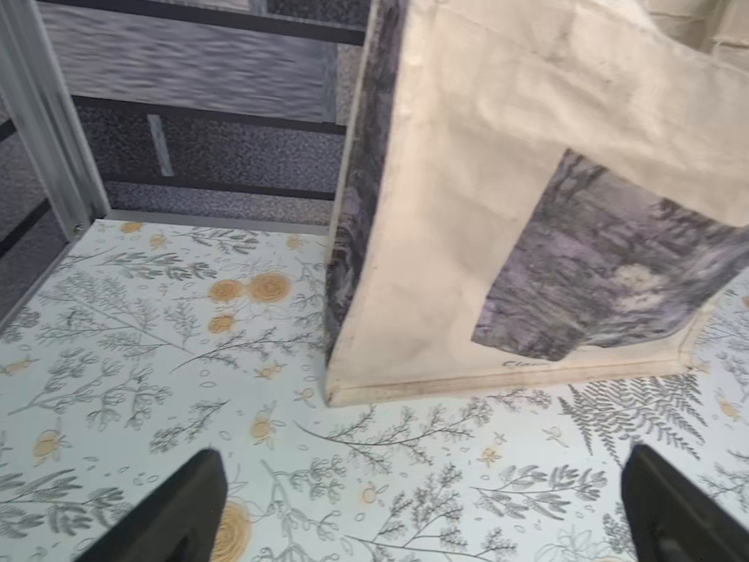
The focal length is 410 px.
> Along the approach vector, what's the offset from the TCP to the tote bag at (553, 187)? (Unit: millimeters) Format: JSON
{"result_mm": 129}
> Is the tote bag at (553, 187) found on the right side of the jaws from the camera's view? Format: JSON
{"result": true}
